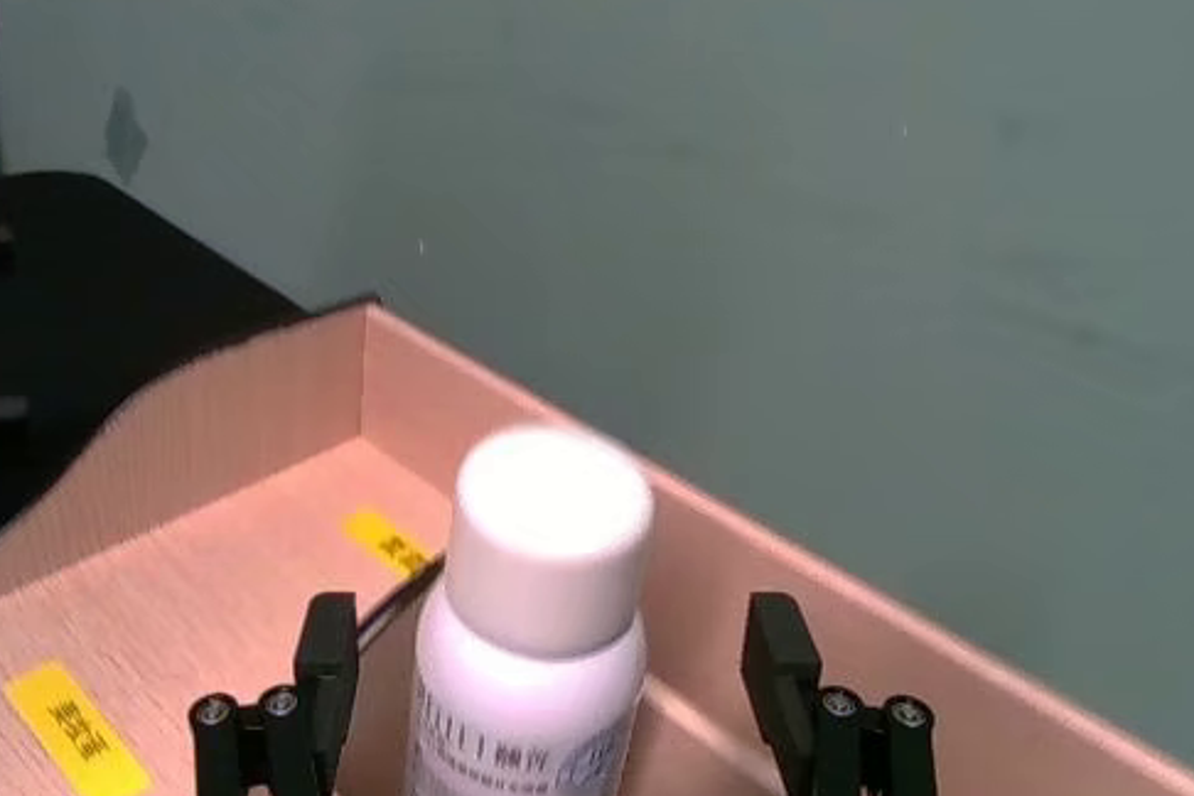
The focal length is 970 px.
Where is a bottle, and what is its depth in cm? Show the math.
Position in the image: (531, 630)
Edges: (419, 628), (645, 647)
Size in the image = √((645 − 419)² + (647 − 628)²) = 227 px
Physical size ≈ 4.1 cm
Distance from the camera = focal length × physical size / size in the image = 970 × 4.1 / 227 = 17.5 cm
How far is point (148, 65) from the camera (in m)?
0.684
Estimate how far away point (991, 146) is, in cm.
31.3
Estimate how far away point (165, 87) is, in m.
0.676
